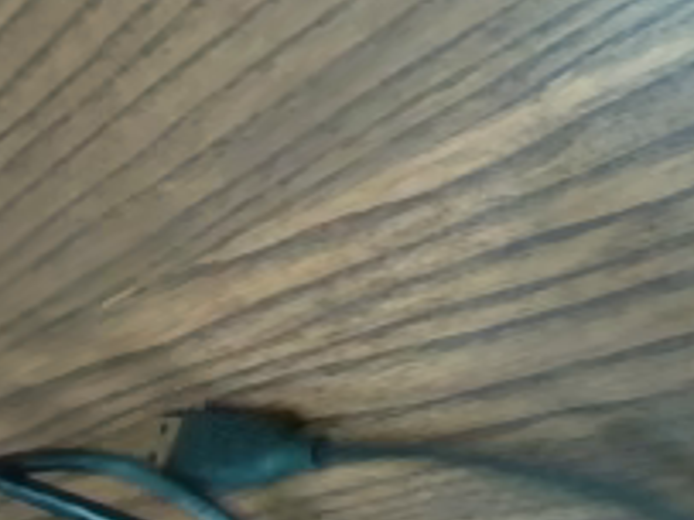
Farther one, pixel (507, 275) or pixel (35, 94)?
Pixel (35, 94)
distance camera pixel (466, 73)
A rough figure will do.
About 18 cm
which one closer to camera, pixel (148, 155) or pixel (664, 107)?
Pixel (664, 107)
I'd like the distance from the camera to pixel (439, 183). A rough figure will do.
About 19 cm
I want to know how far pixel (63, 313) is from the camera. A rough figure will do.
About 26 cm
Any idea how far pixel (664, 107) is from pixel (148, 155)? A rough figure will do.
About 11 cm
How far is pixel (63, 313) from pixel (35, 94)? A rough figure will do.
About 5 cm
